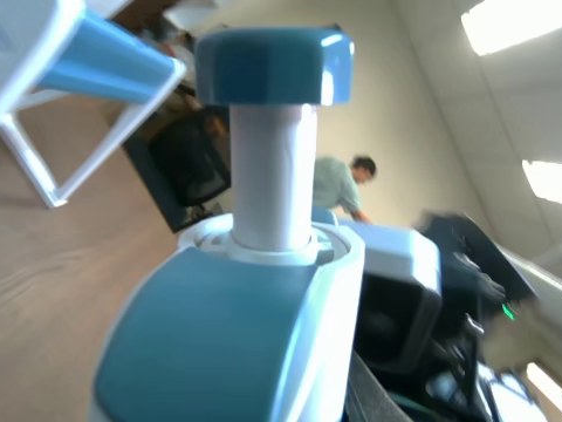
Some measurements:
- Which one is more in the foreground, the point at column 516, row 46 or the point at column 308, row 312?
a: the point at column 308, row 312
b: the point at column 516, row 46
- a
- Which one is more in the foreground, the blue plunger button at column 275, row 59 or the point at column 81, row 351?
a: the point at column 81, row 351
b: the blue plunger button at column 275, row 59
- b
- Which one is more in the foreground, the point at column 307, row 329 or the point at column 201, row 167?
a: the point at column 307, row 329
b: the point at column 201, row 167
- a
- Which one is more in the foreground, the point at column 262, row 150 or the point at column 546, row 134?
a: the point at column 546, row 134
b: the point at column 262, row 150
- b
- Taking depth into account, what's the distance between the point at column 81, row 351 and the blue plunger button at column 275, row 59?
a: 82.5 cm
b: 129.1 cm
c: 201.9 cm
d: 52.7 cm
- d
